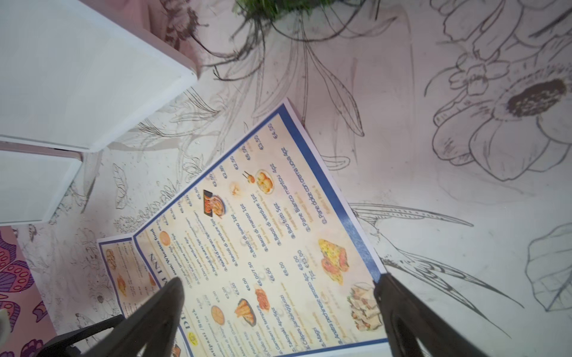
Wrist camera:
From where the picture was taken, point (102, 255) is about 34.7 centimeters away.
Looking at point (477, 200) and point (429, 342), the camera sits closer to point (429, 342).
In the comparison between point (464, 236) and point (44, 308), the closer to the camera is point (464, 236).
In the comparison between point (150, 91) and point (362, 178), the closer to the camera is point (362, 178).
